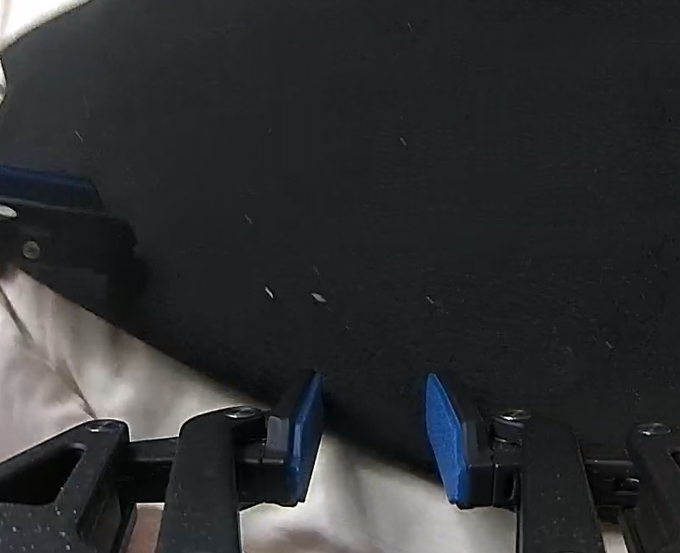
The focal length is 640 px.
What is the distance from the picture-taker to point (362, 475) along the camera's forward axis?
0.568ft

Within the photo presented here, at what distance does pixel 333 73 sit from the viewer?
0.721ft

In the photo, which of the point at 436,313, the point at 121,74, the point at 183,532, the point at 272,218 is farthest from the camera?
the point at 121,74

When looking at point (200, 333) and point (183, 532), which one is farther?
point (200, 333)

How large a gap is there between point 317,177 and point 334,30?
64 mm

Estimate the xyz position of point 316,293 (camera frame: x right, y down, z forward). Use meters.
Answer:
(-0.007, 0.005, 0.189)

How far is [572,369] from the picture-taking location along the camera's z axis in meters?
0.160

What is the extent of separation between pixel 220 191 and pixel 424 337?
86 millimetres

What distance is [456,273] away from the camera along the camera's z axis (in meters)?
0.180

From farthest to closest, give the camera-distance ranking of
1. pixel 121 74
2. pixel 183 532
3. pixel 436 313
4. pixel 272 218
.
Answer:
1. pixel 121 74
2. pixel 272 218
3. pixel 436 313
4. pixel 183 532

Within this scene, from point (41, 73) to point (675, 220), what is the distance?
10.69 inches

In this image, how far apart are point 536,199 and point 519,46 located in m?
0.058

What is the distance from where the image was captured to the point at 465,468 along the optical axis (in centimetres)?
9.5

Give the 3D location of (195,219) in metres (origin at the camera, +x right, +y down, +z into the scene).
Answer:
(-0.048, -0.019, 0.209)

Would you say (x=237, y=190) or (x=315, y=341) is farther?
(x=237, y=190)

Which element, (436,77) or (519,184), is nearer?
(519,184)

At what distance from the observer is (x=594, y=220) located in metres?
0.174

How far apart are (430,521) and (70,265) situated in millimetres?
125

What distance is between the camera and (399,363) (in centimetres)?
17.4

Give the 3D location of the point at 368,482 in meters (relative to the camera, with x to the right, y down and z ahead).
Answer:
(0.007, 0.058, 0.172)

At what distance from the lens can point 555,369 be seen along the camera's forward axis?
16.1 cm

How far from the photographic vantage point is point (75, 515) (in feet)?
0.221

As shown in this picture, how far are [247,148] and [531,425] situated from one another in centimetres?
15.3
